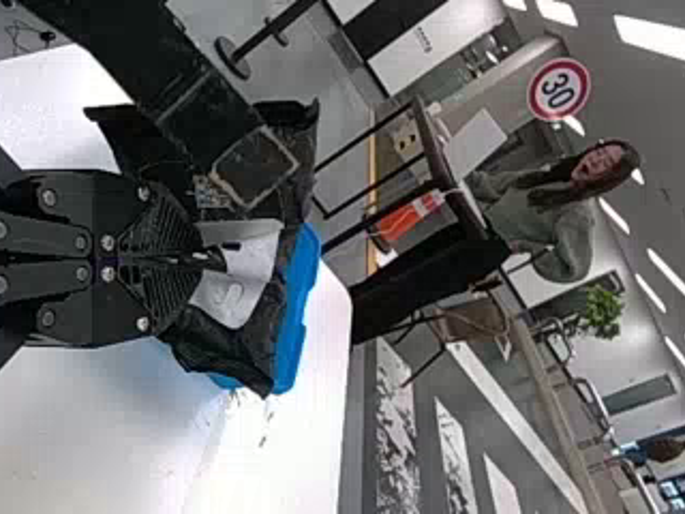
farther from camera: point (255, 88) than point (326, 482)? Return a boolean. true
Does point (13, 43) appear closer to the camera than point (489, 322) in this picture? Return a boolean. true
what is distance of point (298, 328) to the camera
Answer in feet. roughly 1.8ft
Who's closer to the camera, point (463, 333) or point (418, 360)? point (463, 333)
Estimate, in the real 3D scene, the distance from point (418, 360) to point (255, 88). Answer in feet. roughly 7.4ft
